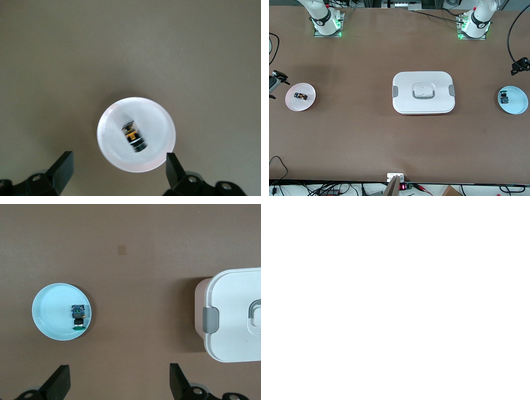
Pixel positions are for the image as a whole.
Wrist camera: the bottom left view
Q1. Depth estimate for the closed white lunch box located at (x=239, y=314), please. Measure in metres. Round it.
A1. 0.41

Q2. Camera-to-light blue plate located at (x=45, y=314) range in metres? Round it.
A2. 0.54

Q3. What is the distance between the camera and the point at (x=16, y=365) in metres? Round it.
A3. 0.57

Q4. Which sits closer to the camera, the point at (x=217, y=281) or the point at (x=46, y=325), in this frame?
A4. point at (x=217, y=281)

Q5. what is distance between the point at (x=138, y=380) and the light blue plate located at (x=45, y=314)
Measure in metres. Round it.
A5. 0.39

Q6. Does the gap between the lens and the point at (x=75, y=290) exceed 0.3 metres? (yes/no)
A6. Yes

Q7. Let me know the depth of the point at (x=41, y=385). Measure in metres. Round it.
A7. 0.58

